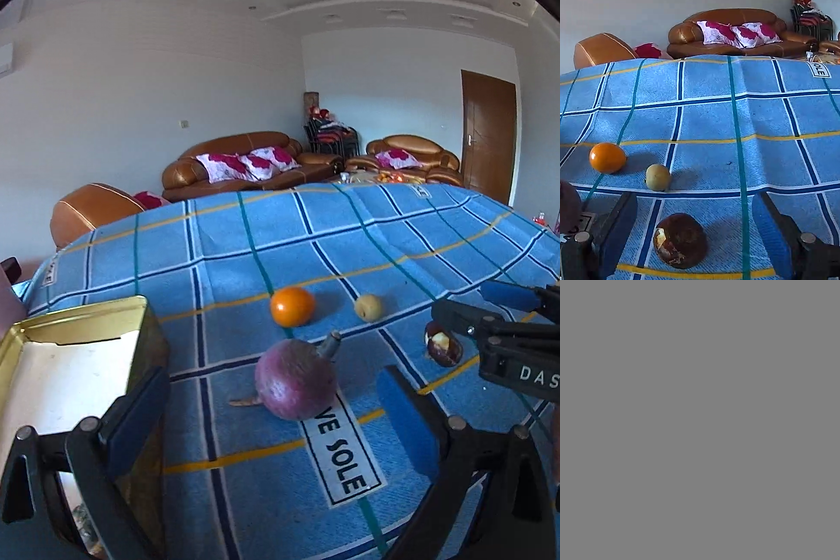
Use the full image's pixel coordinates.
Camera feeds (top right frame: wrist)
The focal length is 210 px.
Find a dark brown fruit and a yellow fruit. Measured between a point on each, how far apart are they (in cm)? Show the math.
Dark brown fruit: pixel (680, 240), depth ≈ 12.7 cm
Yellow fruit: pixel (658, 176), depth ≈ 19.0 cm
Offset across the image ≈ 4.0 cm
Depth offset = 19.0 − 12.7 = 6.3 cm
Straight-line distance = √(offset across the image² + depth offset²) = √(4.0² + 6.3²) = 7.5 cm
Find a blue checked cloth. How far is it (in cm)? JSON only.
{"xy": [794, 137], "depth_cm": 23.5}
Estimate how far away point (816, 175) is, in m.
0.186
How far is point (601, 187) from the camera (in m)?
0.206
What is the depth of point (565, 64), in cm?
197.5
